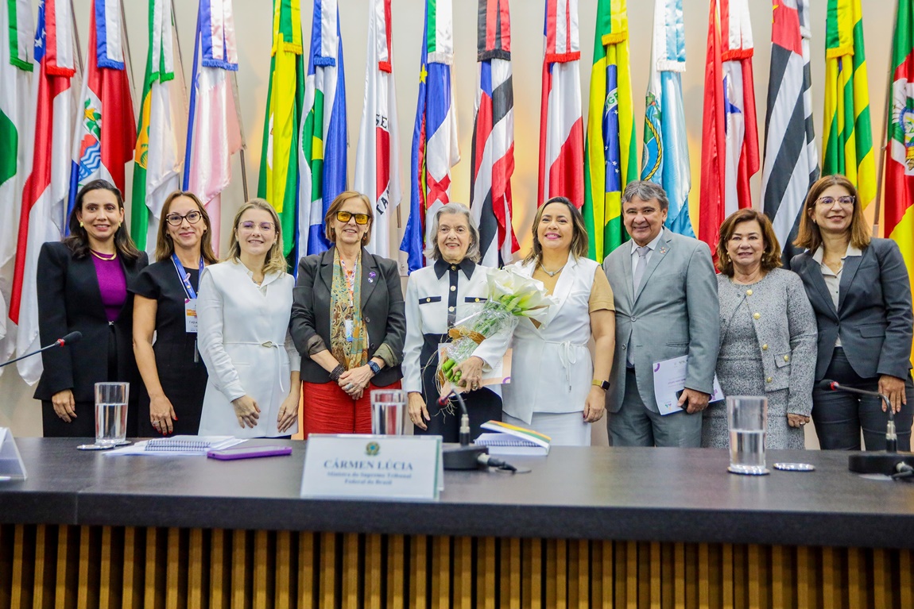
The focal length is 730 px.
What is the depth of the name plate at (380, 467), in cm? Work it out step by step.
Opposite edges: (303, 465), (442, 469)
Real size across the line of sight ~ 23.5 cm
Size in pixels = sqrt((442 - 303)**2 + (469 - 465)**2) = 139 px
Depth = focal length * real size / size in pixels = 730 * 23.5 / 139 = 123.4 cm
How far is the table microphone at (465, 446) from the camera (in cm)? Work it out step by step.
Opposite edges: (459, 393), (462, 470)
Real size across the line of sight ~ 15.7 cm
Size in pixels = sqrt((462 - 459)**2 + (470 - 393)**2) = 77 px
Depth = focal length * real size / size in pixels = 730 * 15.7 / 77 = 148.8 cm
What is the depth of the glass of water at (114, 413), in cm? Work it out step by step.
Opposite edges: (111, 381), (111, 444)
Real size across the line of sight ~ 15.9 cm
Size in pixels = 444 - 381 = 63 px
Depth = focal length * real size / size in pixels = 730 * 15.9 / 63 = 184.2 cm
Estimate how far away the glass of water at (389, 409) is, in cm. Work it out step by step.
Opposite edges: (387, 388), (387, 434)
Real size across the line of sight ~ 9.5 cm
Size in pixels = 434 - 388 = 46 px
Depth = focal length * real size / size in pixels = 730 * 9.5 / 46 = 150.8 cm
